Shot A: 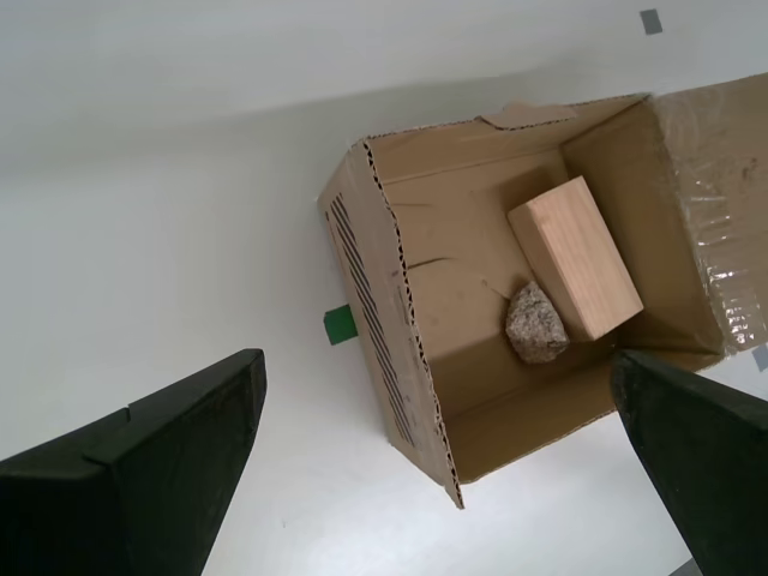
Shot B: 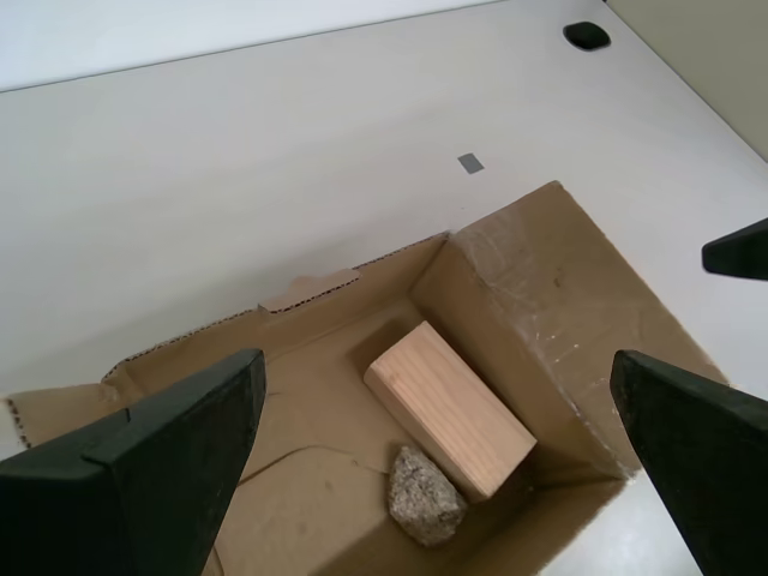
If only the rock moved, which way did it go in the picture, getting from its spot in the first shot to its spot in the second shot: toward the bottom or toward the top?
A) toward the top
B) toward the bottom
B
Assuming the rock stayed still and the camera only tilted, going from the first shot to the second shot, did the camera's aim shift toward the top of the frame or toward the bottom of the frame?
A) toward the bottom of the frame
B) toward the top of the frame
B
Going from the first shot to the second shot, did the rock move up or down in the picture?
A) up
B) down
B
